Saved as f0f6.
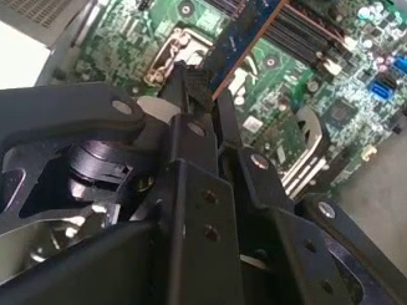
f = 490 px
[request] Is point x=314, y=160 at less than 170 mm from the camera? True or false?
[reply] false
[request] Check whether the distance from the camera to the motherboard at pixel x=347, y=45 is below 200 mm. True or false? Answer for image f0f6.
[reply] false
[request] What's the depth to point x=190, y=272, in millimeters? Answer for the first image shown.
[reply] 72
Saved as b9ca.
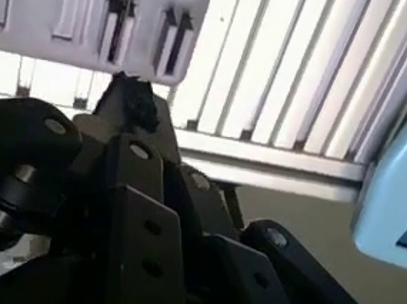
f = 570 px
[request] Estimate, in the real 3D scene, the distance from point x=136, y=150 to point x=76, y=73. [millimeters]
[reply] 260
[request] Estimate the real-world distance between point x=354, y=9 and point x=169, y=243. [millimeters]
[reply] 314
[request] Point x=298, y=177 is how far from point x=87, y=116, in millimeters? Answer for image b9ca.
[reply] 320
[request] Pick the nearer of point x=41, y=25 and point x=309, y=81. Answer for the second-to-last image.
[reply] point x=41, y=25
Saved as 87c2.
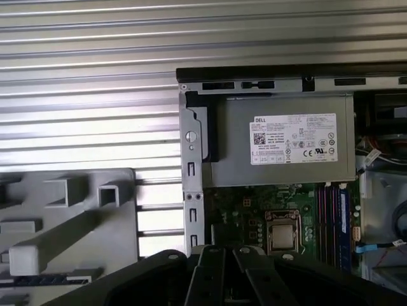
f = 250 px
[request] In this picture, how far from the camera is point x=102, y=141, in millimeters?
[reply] 377
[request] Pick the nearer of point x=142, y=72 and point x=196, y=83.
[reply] point x=196, y=83
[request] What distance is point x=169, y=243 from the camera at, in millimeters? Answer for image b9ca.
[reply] 92
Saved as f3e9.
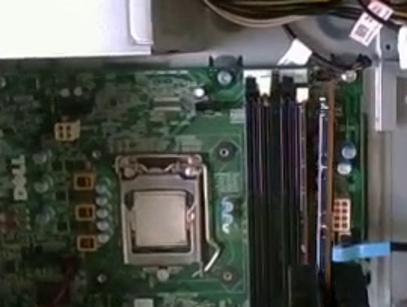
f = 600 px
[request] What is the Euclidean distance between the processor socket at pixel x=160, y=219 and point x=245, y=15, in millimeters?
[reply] 128
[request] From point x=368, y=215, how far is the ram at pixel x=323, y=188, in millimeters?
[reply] 42
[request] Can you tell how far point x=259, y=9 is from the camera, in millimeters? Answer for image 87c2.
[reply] 368
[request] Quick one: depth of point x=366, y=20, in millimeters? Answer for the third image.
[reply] 368
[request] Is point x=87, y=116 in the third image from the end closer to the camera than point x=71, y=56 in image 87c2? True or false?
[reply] true
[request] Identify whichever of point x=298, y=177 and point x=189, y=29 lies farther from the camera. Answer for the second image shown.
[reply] point x=298, y=177
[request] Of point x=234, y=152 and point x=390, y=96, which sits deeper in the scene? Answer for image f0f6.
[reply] point x=390, y=96
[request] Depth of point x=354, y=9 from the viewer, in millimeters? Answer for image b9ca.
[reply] 371
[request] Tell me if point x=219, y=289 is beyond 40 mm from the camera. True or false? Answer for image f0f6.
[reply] true
